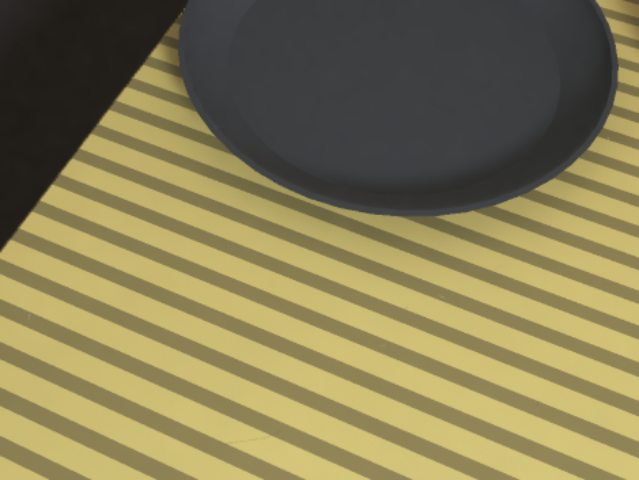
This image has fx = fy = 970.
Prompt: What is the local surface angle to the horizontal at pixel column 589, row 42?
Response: 41 degrees

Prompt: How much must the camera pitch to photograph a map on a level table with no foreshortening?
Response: 34 degrees

